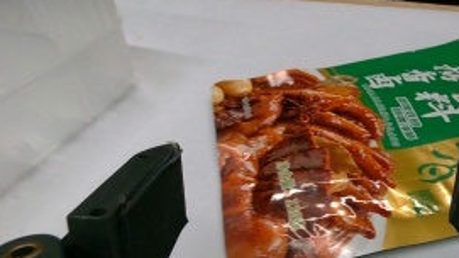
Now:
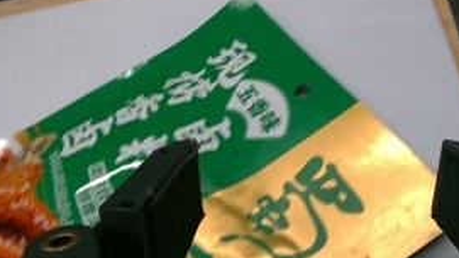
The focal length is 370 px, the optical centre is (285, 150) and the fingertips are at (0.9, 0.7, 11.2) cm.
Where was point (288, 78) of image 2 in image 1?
out of view
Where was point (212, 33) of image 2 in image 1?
out of view
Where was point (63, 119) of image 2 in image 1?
[355, 69]
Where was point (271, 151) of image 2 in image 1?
out of view
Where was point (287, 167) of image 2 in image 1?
out of view
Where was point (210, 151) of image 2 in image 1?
out of view
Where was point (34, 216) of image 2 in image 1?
[365, 113]
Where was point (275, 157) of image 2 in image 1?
out of view
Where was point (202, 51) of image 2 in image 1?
[458, 55]
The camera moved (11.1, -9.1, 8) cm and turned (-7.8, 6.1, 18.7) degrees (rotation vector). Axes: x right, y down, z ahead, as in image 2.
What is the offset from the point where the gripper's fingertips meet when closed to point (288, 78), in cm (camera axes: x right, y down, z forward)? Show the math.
Match in image 1: out of view, so can't triangulate
Estimated depth ≈ 16.8 cm
Right of the camera = (x - centre x) * depth / focal length = (288 - 285) * 16.8 / 370 = 0.1 cm
Down from the camera = (y - centre y) * depth / focal length = (78 - 150) * 16.8 / 370 = -3.3 cm
From the fingertips = (right, down, depth) - fingertips = (0.1, -3.3, 16.8) - (0.9, 0.7, 11.2) = (-0.8, -4.0, 5.6) cm
If I closed now, would that point be between the fingertips? no
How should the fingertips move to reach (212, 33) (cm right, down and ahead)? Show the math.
Match in image 1: out of view, so can't triangulate
Estimated depth ≈ 20.0 cm
Right of the camera = (x - centre x) * depth / focal length = (212 - 285) * 20.0 / 370 = -3.9 cm
Down from the camera = (y - centre y) * depth / focal length = (33 - 150) * 20.0 / 370 = -6.3 cm
From the fingertips = (right, down, depth) - fingertips = (-3.9, -6.3, 20.0) - (0.9, 0.7, 11.2) = (-4.8, -7.0, 8.8) cm
If I closed now, would that point be between the fingertips? no
